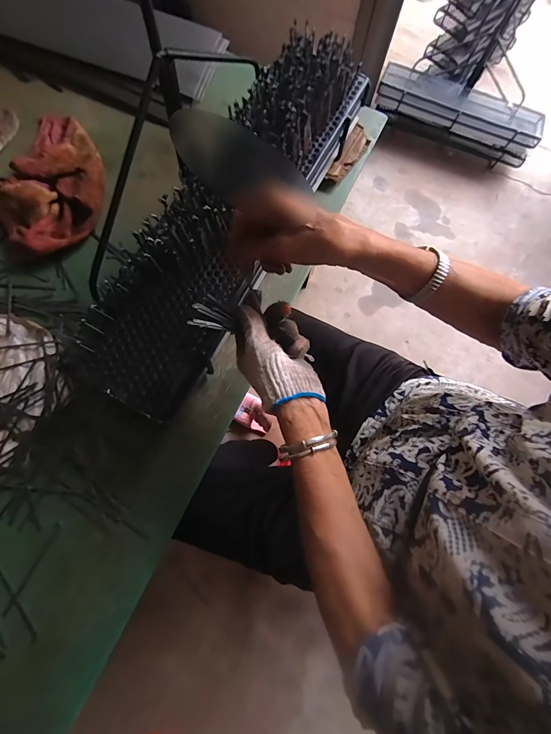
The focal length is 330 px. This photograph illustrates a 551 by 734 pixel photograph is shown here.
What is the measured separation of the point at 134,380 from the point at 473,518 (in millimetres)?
351

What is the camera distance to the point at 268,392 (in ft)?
1.051

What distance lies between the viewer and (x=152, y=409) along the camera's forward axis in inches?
14.84

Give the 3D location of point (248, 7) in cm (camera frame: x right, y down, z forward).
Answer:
(-11.2, -152.2, 141.4)

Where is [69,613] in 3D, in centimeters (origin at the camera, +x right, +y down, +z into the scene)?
(-24.5, 29.4, 39.7)

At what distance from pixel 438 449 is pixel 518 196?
1474 mm

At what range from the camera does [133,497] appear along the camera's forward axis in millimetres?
437

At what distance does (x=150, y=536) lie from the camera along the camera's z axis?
0.428 meters

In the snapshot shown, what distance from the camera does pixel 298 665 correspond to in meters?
0.917

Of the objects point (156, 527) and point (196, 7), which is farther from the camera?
point (196, 7)

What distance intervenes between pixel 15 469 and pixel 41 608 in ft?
0.558

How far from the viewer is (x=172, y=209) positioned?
1.306 feet

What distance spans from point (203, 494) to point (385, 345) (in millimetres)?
906

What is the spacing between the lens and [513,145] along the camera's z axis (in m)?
1.275

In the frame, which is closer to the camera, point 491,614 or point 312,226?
point 491,614

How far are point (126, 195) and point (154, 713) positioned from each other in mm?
1185

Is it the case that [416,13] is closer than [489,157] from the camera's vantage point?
No

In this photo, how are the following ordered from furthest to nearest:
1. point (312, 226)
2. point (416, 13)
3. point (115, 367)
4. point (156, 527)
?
point (416, 13) > point (156, 527) > point (115, 367) > point (312, 226)

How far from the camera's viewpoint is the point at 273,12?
142.3cm

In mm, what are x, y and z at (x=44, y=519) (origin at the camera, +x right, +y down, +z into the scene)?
(-291, 192, 421)

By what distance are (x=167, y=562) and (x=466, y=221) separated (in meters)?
1.587

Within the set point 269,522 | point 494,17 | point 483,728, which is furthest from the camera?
point 494,17

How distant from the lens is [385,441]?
1.389 ft
